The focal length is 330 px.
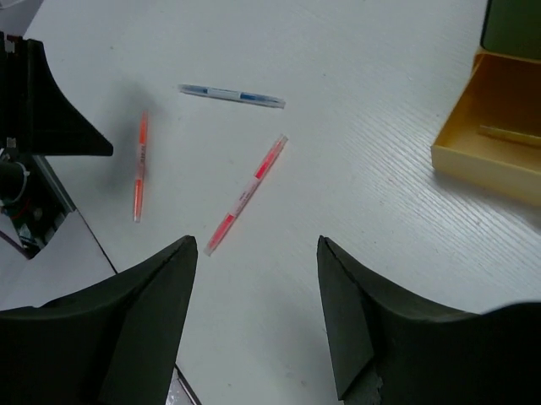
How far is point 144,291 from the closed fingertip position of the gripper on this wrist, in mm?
67

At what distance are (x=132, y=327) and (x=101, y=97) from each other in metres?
0.508

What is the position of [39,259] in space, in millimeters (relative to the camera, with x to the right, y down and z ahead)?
(-353, 79, 500)

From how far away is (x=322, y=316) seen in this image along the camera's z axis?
1.000 feet

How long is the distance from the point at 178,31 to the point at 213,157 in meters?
0.195

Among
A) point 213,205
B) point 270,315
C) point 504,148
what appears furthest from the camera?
point 213,205

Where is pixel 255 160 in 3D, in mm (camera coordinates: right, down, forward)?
(-16, -51, 360)

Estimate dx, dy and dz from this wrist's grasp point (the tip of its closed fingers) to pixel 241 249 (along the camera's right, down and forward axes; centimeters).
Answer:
(-2.5, 2.8, 20.3)

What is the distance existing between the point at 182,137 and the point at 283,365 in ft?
0.937

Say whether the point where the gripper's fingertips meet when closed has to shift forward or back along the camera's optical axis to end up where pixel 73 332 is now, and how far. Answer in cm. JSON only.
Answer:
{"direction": "back", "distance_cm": 9.2}

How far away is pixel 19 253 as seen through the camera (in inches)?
20.68

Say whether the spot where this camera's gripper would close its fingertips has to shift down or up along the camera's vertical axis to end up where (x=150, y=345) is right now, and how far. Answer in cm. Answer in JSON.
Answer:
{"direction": "down", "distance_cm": 2.3}

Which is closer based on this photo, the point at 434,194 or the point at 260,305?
the point at 434,194

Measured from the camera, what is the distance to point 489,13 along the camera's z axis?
178mm

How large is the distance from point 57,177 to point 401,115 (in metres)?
0.503

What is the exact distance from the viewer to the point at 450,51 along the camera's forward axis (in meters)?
0.289

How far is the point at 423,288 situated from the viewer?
272mm

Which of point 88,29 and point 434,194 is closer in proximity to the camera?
point 434,194

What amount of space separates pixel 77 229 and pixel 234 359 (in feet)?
0.989

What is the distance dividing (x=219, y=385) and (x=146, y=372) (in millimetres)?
286

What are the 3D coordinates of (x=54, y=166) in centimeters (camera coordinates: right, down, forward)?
(-34.4, -6.5, 52.1)

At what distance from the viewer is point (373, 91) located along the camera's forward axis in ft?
1.030

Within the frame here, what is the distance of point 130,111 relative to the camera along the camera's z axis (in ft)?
1.511

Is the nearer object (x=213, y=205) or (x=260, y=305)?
(x=260, y=305)

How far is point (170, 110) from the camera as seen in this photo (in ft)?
1.401

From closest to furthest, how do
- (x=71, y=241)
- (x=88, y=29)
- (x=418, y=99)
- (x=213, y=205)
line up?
(x=418, y=99), (x=213, y=205), (x=71, y=241), (x=88, y=29)

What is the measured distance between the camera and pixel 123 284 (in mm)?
90
